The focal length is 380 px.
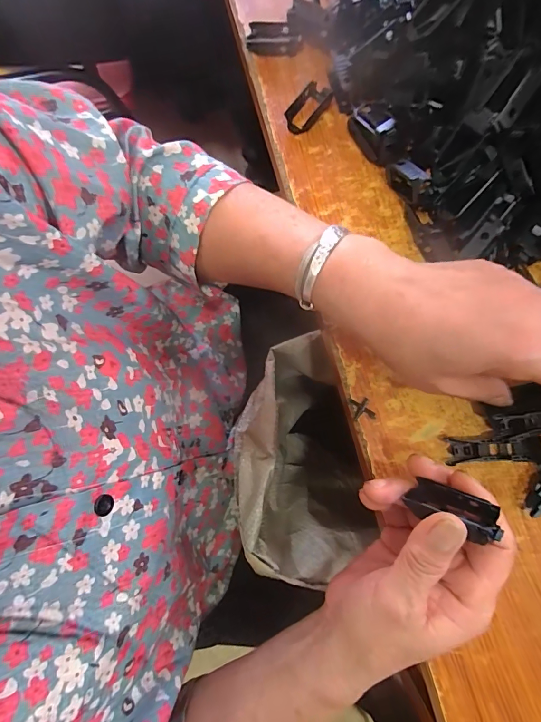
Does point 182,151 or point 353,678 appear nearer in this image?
point 353,678

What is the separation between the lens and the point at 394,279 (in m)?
0.213

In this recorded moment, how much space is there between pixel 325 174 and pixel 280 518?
14.28 inches

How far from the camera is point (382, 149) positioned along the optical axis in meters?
0.311

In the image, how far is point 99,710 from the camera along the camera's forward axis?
20.1 centimetres

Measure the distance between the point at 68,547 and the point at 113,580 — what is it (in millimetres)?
36

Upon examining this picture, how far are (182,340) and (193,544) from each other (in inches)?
7.39

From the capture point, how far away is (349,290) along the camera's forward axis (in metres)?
0.217

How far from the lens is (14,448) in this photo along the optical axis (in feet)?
0.606

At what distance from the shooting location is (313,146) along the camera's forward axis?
0.340m

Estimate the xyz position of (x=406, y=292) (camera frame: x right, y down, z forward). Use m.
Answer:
(0.076, -0.037, 0.210)

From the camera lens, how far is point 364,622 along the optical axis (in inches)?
7.68

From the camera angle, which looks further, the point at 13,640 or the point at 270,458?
the point at 270,458

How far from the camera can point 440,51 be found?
0.294 m

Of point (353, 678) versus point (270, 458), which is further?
point (270, 458)

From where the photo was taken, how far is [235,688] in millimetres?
251

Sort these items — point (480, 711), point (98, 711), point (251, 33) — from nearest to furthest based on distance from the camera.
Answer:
point (98, 711)
point (480, 711)
point (251, 33)

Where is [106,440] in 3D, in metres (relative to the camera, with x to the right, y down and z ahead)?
(-0.096, 0.048, 0.222)

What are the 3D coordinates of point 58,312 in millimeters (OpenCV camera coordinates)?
(-125, -27, 232)

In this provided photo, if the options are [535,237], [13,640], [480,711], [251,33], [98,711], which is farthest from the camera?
[251,33]

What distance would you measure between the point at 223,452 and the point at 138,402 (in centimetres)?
14.3

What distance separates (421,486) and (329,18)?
399 millimetres

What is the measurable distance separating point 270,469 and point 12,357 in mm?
240
